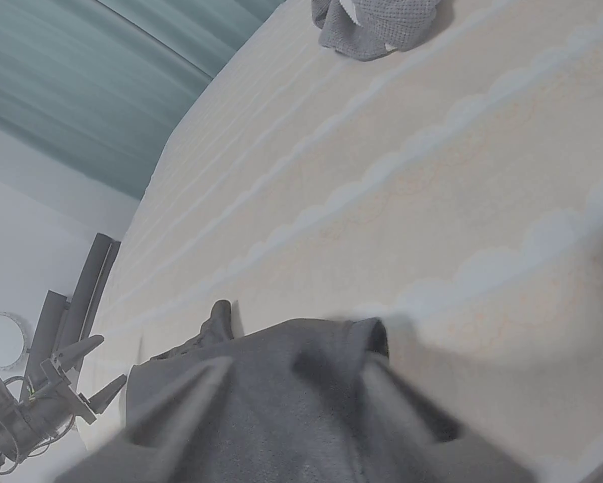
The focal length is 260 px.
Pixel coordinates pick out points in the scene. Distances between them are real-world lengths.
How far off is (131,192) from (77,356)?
2.462 metres

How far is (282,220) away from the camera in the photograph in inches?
7.64

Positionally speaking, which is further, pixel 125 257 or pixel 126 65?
pixel 126 65

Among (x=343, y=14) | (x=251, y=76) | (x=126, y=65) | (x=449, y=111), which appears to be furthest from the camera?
(x=126, y=65)

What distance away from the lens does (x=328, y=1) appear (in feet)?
0.829

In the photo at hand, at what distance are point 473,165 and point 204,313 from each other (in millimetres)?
228

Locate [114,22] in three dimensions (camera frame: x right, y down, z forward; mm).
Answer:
(-1003, -1179, 921)

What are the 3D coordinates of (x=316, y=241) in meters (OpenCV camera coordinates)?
(0.009, 0.000, 0.161)

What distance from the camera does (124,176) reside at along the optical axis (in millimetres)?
2006

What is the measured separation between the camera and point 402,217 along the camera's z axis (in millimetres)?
125

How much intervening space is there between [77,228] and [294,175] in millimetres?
2636

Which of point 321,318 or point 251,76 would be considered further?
point 251,76

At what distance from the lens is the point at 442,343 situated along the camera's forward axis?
9.1 cm

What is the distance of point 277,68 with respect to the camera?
37.1 centimetres

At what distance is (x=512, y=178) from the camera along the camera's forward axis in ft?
0.298

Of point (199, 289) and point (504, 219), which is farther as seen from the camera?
point (199, 289)

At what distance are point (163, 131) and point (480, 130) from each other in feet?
6.481

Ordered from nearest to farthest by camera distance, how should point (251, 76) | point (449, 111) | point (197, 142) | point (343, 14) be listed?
point (449, 111), point (343, 14), point (251, 76), point (197, 142)

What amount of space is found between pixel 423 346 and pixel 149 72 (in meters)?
1.806

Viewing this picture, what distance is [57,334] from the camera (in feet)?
4.842

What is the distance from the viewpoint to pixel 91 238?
2024 mm

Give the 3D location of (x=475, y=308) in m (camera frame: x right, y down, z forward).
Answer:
(0.065, 0.025, 0.087)

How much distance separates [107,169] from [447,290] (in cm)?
262.5
